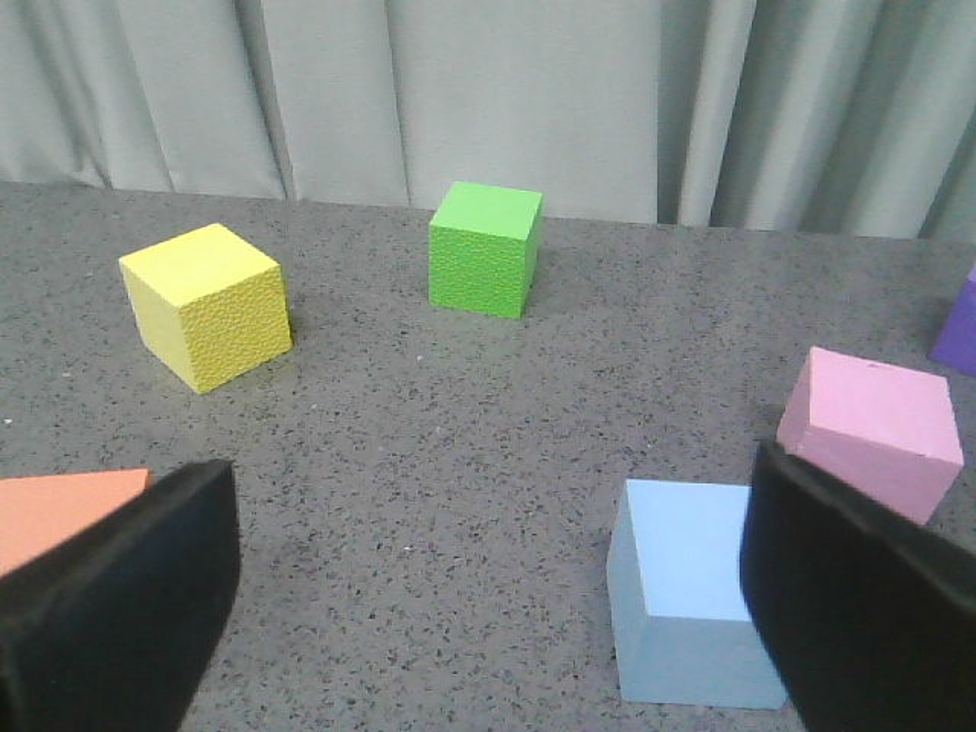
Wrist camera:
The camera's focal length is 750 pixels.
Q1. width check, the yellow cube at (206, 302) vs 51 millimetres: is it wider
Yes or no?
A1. Yes

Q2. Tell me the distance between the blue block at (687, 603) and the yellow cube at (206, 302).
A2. Roughly 27.2 centimetres

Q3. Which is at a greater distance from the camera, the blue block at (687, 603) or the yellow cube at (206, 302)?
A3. The yellow cube

